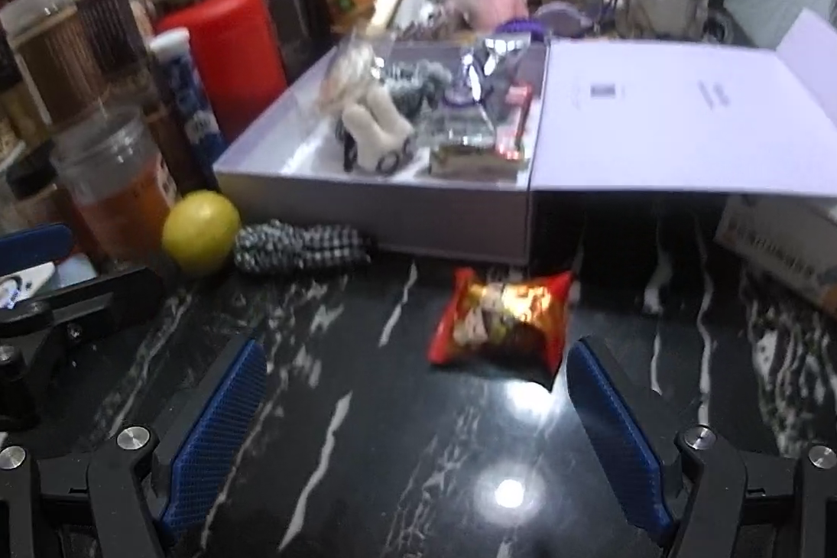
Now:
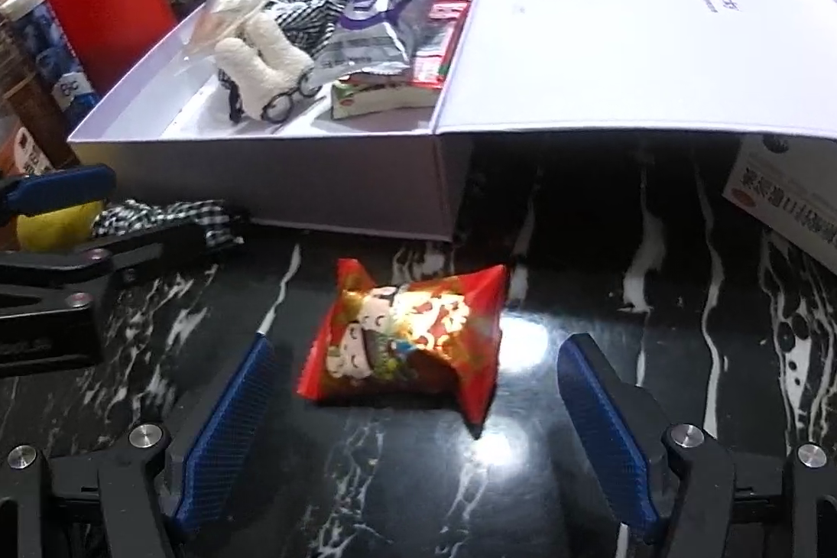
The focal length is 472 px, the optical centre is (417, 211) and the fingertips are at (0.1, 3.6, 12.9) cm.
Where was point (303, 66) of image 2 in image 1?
[407, 132]
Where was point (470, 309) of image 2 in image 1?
[552, 297]
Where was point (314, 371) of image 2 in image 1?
[442, 342]
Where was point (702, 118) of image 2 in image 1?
[700, 183]
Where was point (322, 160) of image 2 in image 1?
[430, 203]
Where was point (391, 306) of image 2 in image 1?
[502, 294]
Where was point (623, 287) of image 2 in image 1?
[643, 296]
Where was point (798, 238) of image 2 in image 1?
[767, 265]
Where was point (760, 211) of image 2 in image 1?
[740, 248]
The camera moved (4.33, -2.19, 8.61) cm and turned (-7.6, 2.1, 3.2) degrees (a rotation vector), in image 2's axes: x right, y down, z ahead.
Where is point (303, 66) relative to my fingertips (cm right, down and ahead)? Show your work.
Same point in image 1: (407, 132)
Lens distortion: too large to triangulate
Depth by eye: about 26.9 cm
Right of the camera: about -6.9 cm
Down from the camera: about -8.7 cm
Offset = (right, down, depth) - fingertips = (-6.9, -8.7, 26.9) - (0.1, 3.6, 12.9) = (-7.0, -12.3, 14.0) cm
Between the fingers? no
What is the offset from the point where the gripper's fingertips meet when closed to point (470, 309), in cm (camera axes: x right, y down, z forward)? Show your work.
Same point in image 1: (552, 297)
Lens distortion: small
Corrected for the turn = (552, 297) rotated by (7.6, -2.1, -3.2) degrees = (534, 226)
Disparity in y = 226 - 309 = -83 px
Pixels from centre = 226 - 211 = 15 px
Depth = (focal length * move down - pixels from centre * move ahead) / disparity = (472 * (-2.19) - 15 * 8.61) / (-83) = (-1033.68 - 129.15) / (-83) = -1162.83 / (-83) = 14.0 cm
Right of the camera = (x - centre x) * depth / focal length = (470 - 417) * 14.0 / 472 = 1.6 cm
Down from the camera = (y - centre y) * depth / focal length = (309 - 211) * 14.0 / 472 = 2.9 cm
Offset = (right, down, depth) - fingertips = (1.6, 2.9, 14.0) - (0.1, 3.6, 12.9) = (1.5, -0.7, 1.1) cm
Between the fingers? maybe
